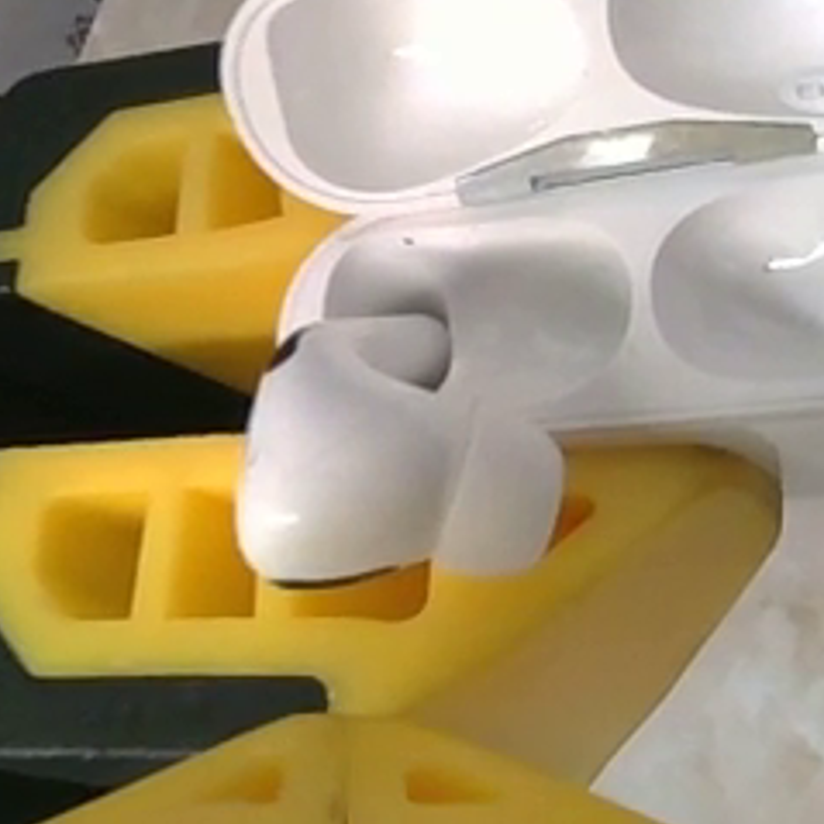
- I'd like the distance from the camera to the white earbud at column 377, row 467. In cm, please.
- 8.9 centimeters
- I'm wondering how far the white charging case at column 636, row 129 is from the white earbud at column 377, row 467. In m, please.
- 0.032 meters
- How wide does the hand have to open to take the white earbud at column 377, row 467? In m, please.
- 0.022 meters
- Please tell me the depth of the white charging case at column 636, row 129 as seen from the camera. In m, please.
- 0.100 meters
